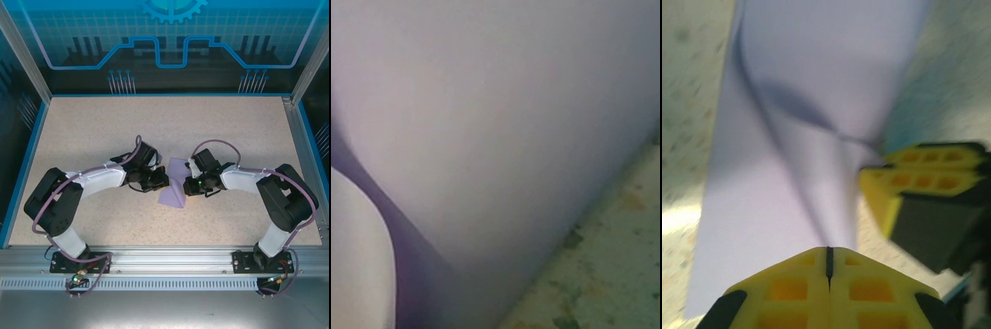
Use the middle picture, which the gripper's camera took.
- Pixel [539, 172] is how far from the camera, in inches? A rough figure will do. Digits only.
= 3
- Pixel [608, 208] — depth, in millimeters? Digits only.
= 83
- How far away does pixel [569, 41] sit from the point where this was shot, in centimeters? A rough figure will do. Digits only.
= 8
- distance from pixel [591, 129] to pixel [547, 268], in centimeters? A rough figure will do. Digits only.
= 2
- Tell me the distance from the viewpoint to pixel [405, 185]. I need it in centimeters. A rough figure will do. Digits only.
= 9
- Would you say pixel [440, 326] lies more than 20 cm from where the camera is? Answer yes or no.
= no
